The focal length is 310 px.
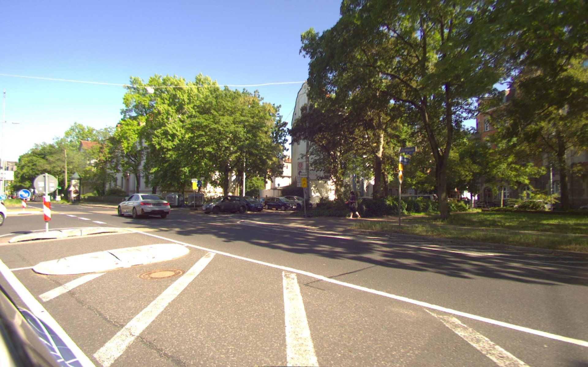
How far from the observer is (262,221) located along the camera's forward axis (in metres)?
19.1

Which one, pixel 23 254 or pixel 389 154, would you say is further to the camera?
pixel 389 154

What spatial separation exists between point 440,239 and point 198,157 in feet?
78.6

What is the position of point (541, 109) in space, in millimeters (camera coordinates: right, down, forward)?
(12194, -3455, 14784)

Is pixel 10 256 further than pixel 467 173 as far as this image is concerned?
No

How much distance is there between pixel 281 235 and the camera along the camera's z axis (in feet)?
39.5

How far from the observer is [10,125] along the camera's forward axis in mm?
33591

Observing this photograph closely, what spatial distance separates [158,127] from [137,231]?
35.0 metres

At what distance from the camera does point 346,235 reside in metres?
12.8

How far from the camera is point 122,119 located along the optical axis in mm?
45467

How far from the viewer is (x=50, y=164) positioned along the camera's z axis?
186 feet

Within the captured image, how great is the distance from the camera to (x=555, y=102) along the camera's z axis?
635 inches

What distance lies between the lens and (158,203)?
16.7 meters

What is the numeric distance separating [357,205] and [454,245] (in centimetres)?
870

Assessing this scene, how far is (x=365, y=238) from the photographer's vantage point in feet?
38.2

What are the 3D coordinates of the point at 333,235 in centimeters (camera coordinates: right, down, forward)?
(176, 207, 1219)

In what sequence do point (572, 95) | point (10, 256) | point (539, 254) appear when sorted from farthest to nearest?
point (572, 95)
point (539, 254)
point (10, 256)

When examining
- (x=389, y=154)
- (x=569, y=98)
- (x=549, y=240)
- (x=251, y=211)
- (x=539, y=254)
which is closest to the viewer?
(x=539, y=254)

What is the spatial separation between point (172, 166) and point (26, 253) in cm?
3023

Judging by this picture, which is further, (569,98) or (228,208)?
(228,208)

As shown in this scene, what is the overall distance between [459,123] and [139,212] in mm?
17180

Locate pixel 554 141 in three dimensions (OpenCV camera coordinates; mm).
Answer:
(22132, -3300, 25512)

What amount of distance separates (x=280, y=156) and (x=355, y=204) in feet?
79.6
